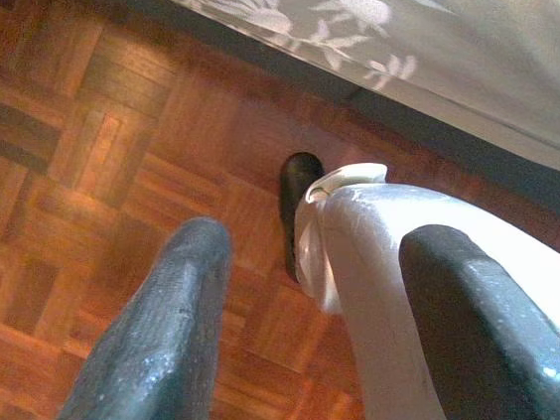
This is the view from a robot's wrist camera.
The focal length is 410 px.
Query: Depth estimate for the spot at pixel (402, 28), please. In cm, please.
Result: The estimated depth of the spot at pixel (402, 28) from the camera is 29.6 centimeters.
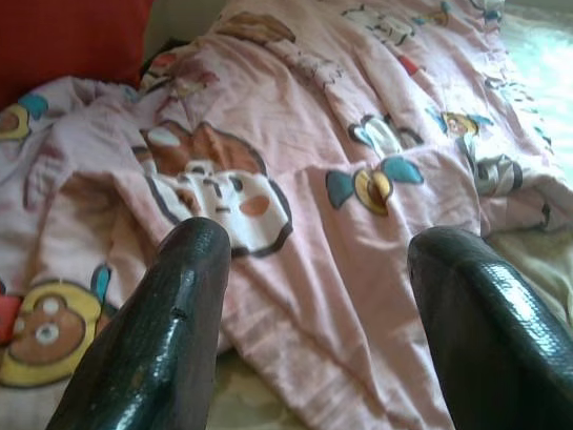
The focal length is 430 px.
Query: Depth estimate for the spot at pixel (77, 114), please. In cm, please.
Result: The estimated depth of the spot at pixel (77, 114) from the camera is 52.0 centimeters.
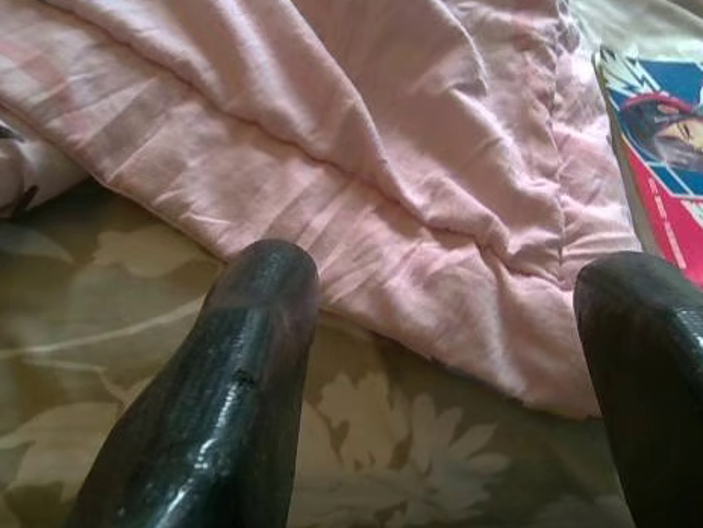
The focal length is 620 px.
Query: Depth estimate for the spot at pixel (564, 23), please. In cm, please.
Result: The estimated depth of the spot at pixel (564, 23) from the camera is 28.9 centimeters.
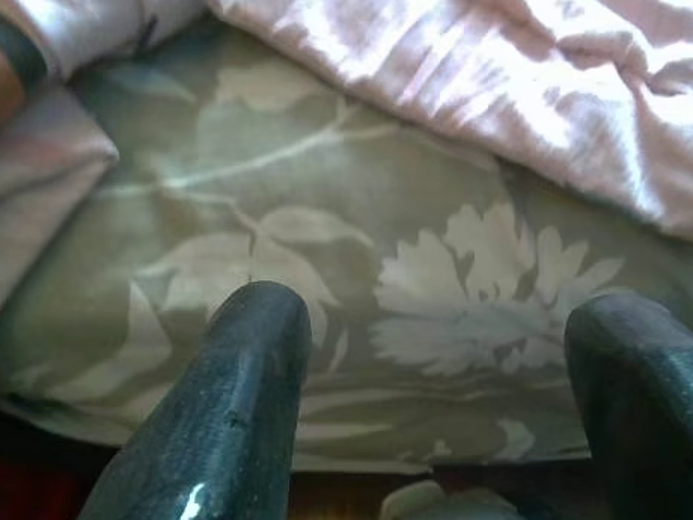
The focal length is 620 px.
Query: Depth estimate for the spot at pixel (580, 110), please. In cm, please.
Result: The estimated depth of the spot at pixel (580, 110) from the camera is 20.6 centimeters.
